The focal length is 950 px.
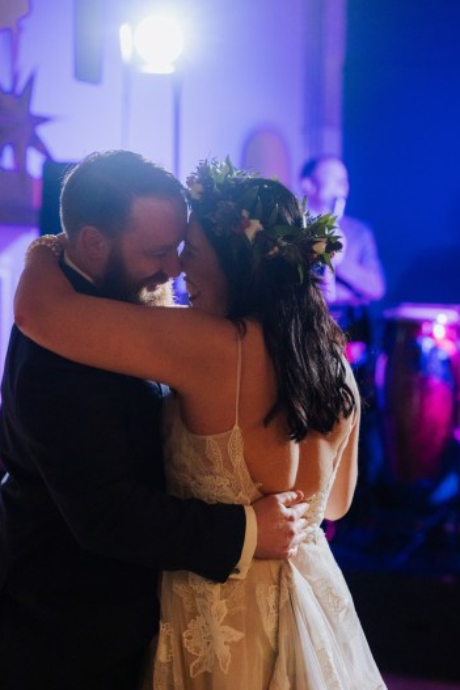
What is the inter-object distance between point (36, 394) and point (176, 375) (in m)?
0.23

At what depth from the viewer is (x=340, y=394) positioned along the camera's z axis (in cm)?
170

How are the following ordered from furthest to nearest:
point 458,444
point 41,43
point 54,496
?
point 41,43
point 458,444
point 54,496

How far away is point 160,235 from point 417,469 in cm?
304

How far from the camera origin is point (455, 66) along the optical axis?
5.67 m

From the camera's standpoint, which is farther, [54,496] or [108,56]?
[108,56]

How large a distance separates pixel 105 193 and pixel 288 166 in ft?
14.2

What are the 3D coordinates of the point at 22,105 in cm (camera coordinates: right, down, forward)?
(-111, -128, 509)

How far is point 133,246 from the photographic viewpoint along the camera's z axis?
1641mm

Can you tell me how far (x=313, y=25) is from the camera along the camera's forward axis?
5.85 metres

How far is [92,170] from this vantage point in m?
1.65

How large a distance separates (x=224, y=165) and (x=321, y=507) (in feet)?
2.23

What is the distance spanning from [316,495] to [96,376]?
1.59 ft

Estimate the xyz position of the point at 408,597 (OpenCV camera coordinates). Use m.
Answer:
(0.67, 0.95, 3.57)

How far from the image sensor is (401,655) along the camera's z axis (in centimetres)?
353

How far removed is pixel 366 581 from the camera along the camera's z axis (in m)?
3.62

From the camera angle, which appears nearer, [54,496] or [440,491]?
[54,496]

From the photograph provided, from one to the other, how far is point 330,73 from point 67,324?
185 inches

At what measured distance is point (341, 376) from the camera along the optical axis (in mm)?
1727

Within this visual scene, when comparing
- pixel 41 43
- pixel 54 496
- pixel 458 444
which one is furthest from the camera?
pixel 41 43

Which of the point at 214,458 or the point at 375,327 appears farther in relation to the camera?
the point at 375,327

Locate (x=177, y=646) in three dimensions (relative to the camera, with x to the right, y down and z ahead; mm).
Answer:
(-89, 514, 1616)

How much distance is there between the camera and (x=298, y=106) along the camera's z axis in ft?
19.1
